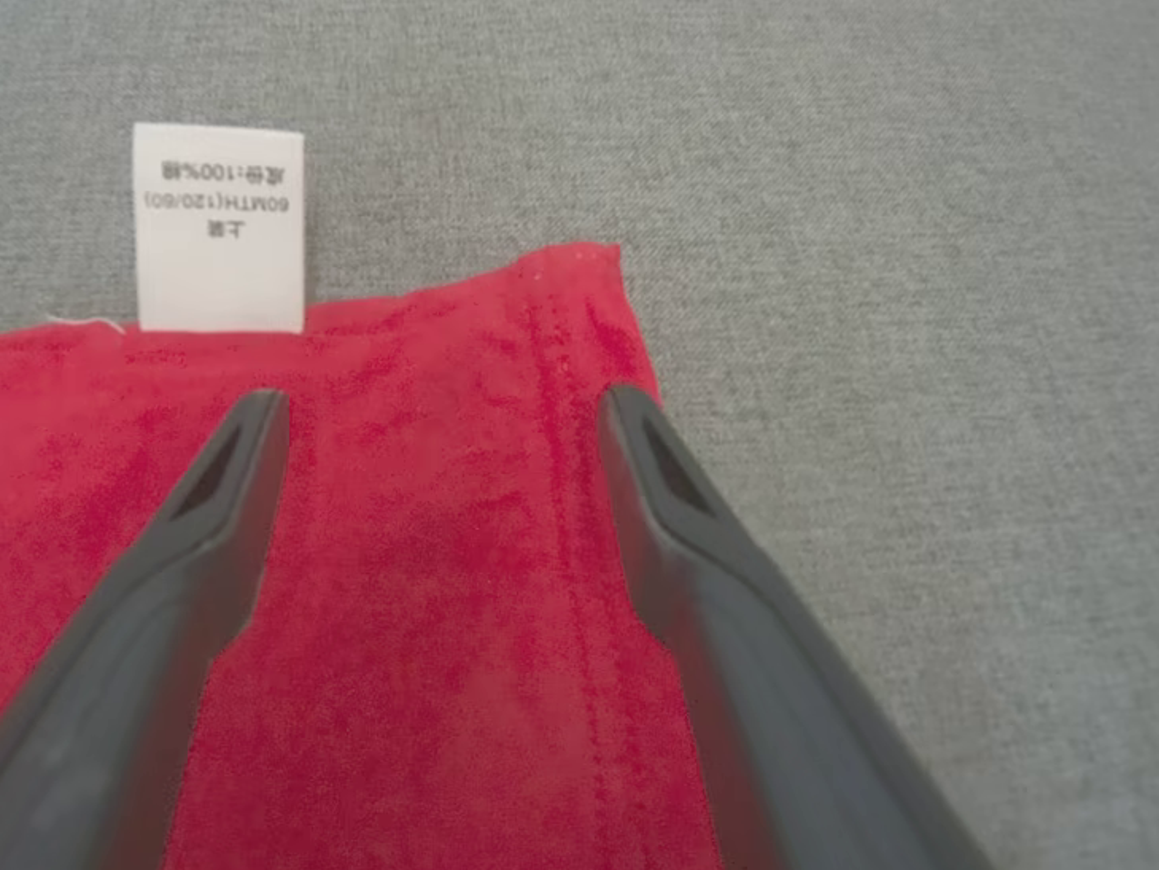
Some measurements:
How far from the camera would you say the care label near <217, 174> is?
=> About 119 mm.
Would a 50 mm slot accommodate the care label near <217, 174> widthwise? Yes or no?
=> Yes.
